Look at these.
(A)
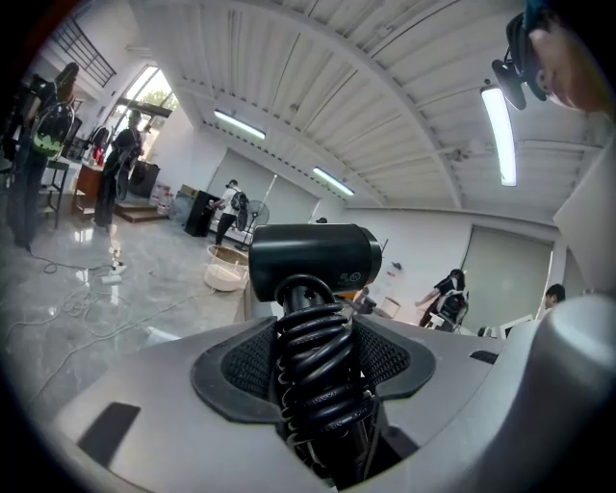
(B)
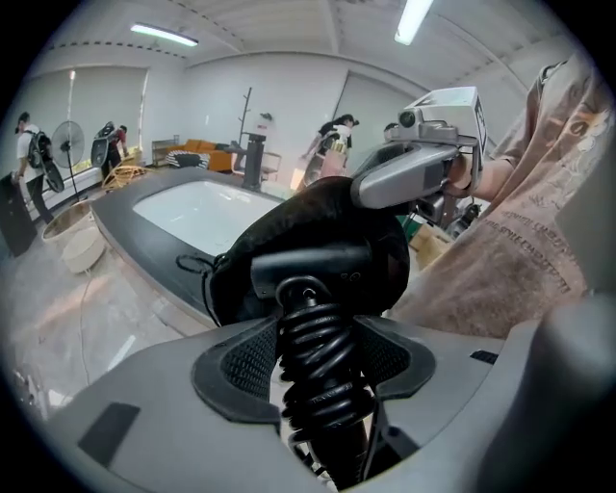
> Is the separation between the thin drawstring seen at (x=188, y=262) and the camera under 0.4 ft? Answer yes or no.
no
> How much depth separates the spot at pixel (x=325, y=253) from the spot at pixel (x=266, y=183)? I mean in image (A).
13.9 ft
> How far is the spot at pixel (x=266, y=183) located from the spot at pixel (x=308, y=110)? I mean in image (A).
9.4 ft
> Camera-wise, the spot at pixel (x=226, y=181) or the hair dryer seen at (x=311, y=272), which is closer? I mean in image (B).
the hair dryer seen at (x=311, y=272)
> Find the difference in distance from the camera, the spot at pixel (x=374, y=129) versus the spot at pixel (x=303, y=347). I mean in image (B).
6.9 ft
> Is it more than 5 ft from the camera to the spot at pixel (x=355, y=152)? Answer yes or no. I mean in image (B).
yes
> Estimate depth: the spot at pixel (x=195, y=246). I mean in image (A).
8.0 ft
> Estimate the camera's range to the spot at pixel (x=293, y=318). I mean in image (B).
0.3 ft
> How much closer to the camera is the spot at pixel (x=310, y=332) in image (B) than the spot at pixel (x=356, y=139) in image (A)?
6.8 ft
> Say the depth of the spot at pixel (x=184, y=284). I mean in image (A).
4.4 ft
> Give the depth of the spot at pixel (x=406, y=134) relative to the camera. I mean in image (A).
5.1 ft
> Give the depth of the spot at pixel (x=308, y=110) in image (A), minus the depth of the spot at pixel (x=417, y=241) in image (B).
-2.4 ft
